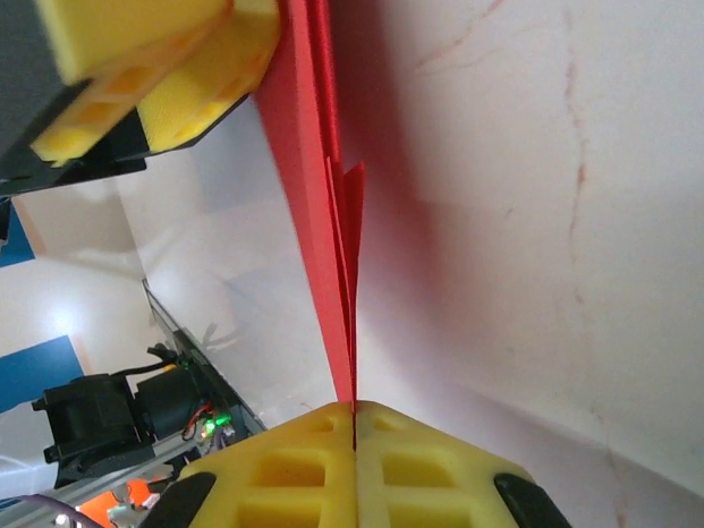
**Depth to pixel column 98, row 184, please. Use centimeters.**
64.4cm

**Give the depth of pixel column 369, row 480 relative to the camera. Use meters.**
0.062m

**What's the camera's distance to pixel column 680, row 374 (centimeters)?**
7.3cm

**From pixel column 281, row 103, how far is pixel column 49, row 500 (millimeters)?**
407mm

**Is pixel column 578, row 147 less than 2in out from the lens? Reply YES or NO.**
NO

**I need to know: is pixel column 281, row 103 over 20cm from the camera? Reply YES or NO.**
NO

